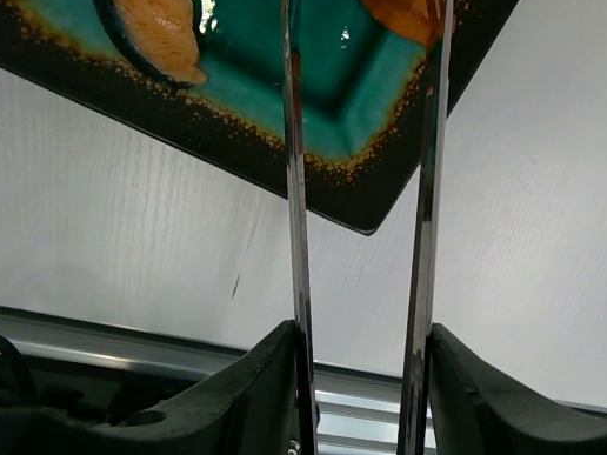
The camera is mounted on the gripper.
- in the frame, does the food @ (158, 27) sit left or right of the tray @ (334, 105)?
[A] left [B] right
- [A] left
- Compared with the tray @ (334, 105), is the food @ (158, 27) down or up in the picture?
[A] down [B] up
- [B] up
